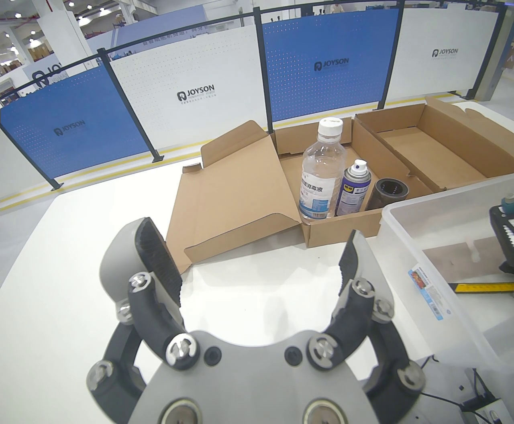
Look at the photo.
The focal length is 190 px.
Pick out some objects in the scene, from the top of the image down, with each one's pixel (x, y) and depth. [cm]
1. clear plastic bottle: [323, 162], 26.9 cm
2. blue spray can: [356, 181], 29.8 cm
3. open cardboard box: [246, 190], 39.7 cm
4. black cylinder: [385, 191], 31.9 cm

